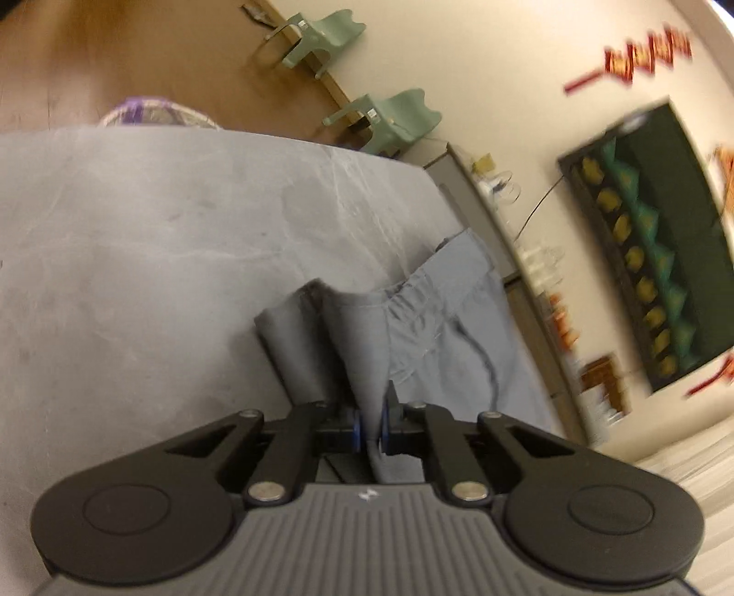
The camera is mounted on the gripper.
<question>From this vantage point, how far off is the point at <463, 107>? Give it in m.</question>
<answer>1.538</answer>
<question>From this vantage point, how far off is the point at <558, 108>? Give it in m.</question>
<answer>1.327</answer>
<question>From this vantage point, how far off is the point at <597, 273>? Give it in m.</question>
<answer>1.495</answer>
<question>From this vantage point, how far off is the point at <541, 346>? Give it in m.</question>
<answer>1.396</answer>
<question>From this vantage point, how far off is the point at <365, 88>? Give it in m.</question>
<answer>1.710</answer>
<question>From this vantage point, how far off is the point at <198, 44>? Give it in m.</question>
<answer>1.029</answer>
